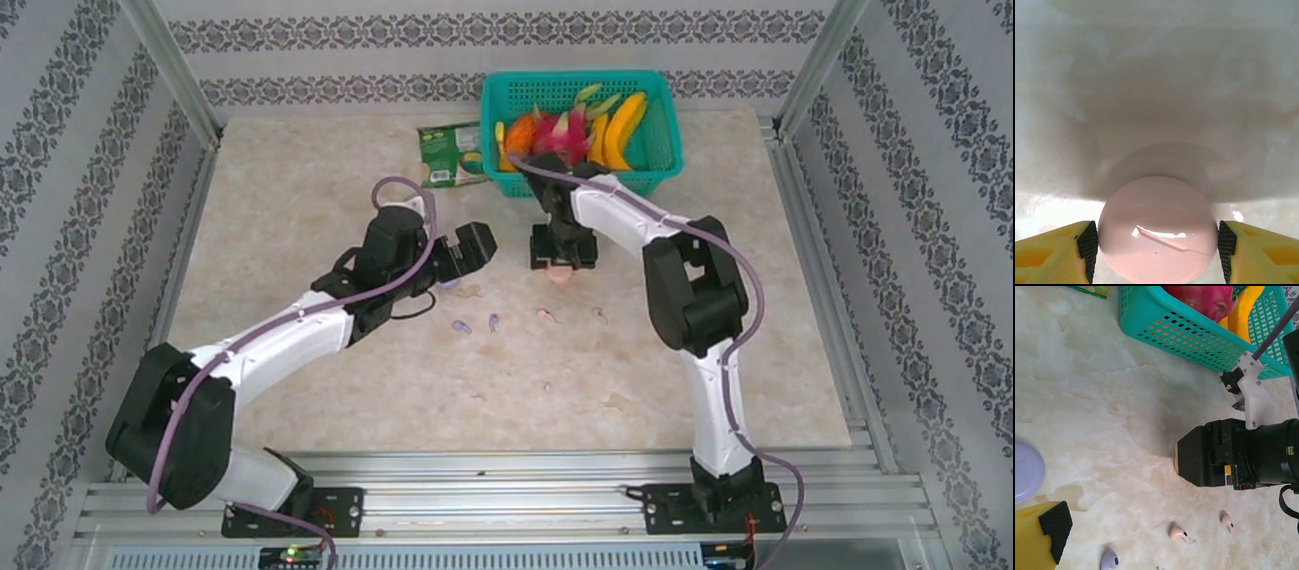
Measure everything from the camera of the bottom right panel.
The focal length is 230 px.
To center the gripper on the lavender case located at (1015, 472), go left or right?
It's left for the lavender case located at (1015, 472).

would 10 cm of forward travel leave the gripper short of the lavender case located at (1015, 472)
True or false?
false

